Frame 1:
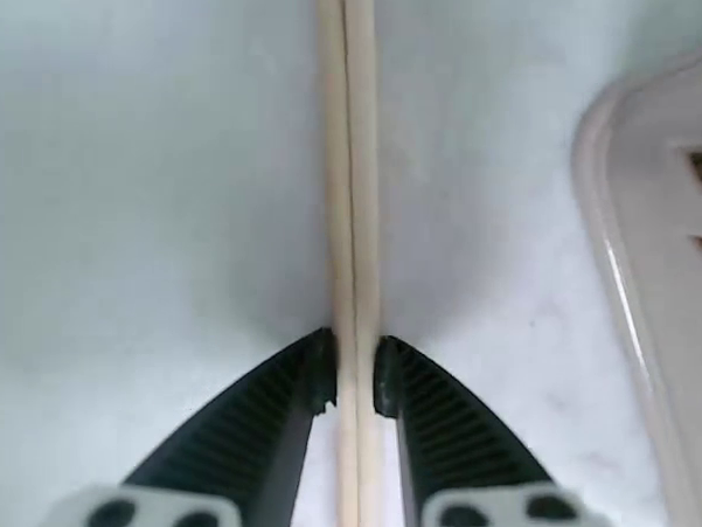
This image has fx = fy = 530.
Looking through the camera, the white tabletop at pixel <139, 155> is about 0.126 m away.
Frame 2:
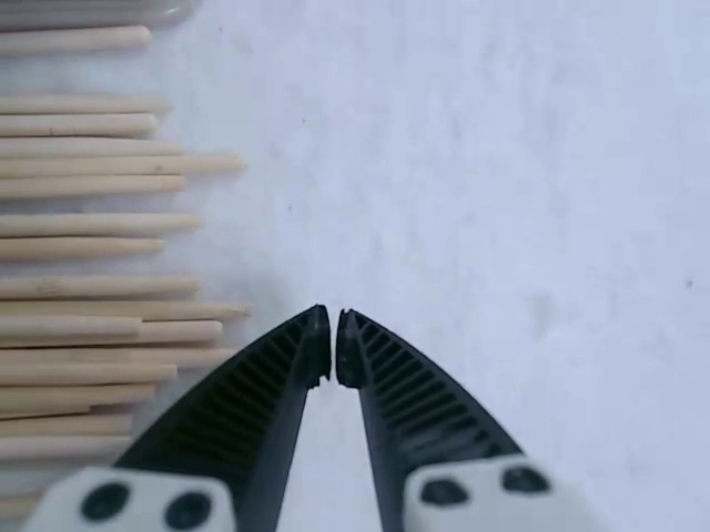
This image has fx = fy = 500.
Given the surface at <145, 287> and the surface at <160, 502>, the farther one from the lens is the surface at <145, 287>.
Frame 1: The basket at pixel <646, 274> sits 0.129 m from the camera.
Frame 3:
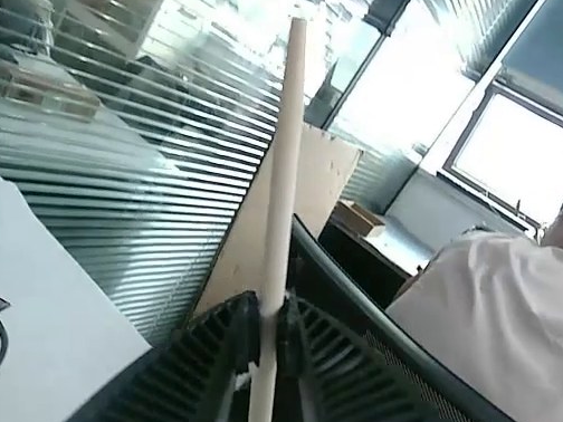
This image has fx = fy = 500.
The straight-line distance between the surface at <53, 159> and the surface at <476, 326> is 0.710 m.
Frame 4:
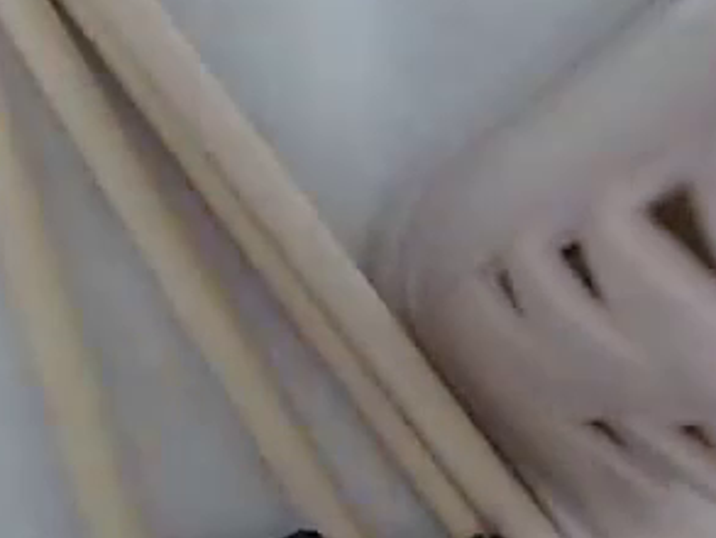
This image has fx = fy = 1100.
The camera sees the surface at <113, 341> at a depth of 0.128 m.
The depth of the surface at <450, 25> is 0.139 m.
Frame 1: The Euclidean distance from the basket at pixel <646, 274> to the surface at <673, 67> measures 0.050 m.
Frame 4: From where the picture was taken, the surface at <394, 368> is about 0.130 m away.
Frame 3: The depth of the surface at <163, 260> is 1.201 m.
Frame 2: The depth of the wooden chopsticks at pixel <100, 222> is 0.139 m.
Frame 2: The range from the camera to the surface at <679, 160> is 0.191 m.
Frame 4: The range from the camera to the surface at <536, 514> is 0.132 m.
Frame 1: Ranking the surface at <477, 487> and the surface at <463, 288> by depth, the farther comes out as the surface at <463, 288>.
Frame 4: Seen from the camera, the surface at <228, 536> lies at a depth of 0.129 m.
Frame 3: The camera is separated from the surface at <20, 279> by 0.539 m.
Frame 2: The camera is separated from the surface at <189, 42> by 0.157 m.
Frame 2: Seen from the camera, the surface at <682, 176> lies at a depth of 0.190 m.
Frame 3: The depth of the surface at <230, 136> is 1.148 m.
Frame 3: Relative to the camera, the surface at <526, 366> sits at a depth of 0.555 m.
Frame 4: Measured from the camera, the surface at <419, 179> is 0.136 m away.
